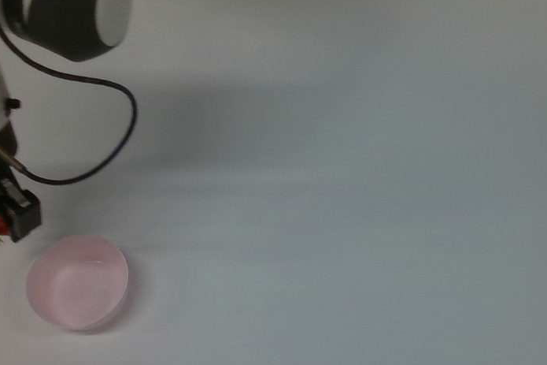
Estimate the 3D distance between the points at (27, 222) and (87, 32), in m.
0.252
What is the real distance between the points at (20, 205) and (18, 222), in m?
0.028
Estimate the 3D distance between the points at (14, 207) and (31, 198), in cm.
1.9
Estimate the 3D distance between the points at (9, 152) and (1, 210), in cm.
7.9
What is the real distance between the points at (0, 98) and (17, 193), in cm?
11.1
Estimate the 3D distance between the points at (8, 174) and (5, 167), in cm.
1.0
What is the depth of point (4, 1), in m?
0.589
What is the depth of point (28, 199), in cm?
71.3
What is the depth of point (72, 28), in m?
0.590
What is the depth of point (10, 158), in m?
0.698
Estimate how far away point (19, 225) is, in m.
0.735
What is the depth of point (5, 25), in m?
0.612
